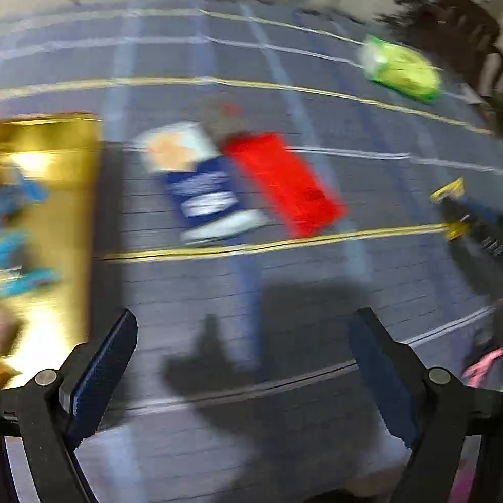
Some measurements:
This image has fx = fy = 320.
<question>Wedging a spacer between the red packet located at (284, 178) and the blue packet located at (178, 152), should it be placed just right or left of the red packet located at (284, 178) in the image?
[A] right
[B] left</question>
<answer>B</answer>
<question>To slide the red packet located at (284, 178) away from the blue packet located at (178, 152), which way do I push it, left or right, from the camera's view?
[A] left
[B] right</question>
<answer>B</answer>
